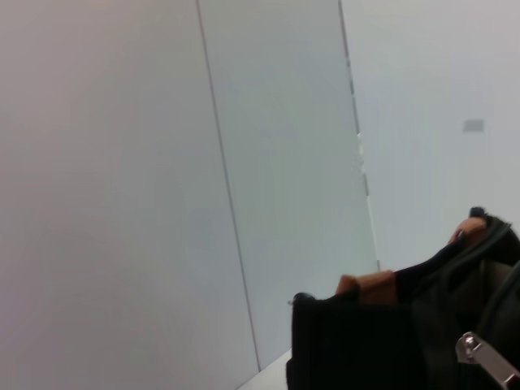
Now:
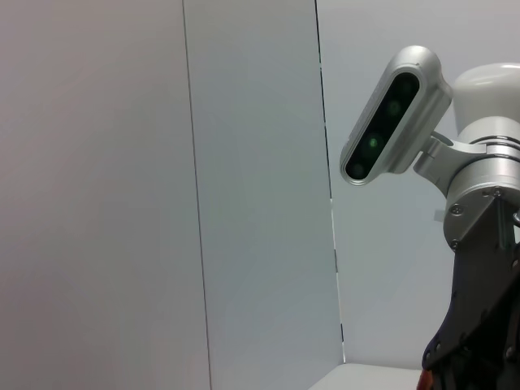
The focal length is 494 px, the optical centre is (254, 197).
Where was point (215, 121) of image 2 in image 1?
[229, 48]
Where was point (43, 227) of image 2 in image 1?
[72, 158]
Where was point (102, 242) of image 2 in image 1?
[130, 171]
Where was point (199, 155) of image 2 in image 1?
[216, 84]
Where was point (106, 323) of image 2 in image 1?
[143, 247]
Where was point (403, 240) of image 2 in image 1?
[433, 156]
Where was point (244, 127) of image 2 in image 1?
[260, 53]
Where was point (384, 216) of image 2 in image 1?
[412, 134]
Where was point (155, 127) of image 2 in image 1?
[169, 57]
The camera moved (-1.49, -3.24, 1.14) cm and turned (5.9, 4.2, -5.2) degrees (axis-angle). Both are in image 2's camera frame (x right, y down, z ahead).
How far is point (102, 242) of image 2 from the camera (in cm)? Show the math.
In image 1: (130, 171)
Lens distortion: small
Without the rotation = (130, 171) rotated by (-5.9, -4.2, 5.2) degrees = (92, 209)
Disparity in y = 209 - 242 = -33 px
Pixels from centre = 209 - 197 = 12 px
Depth = (focal length * move down - pixels from centre * move ahead) / disparity = (494 * (-3.24) - 12 * 1.14) / (-33) = (-1600.56 - 13.68) / (-33) = -1614.24 / (-33) = 48.9 cm
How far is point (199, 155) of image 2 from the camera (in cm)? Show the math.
In image 1: (216, 84)
Lens distortion: small
Without the rotation = (216, 84) rotated by (-5.9, -4.2, 5.2) degrees = (188, 131)
Disparity in y = 131 - 155 = -24 px
Pixels from centre = 131 - 197 = -66 px
Depth = (focal length * move down - pixels from centre * move ahead) / disparity = (494 * (-3.24) - (-66) * 1.14) / (-24) = (-1600.56 - (-75.24)) / (-24) = -1525.32 / (-24) = 63.6 cm
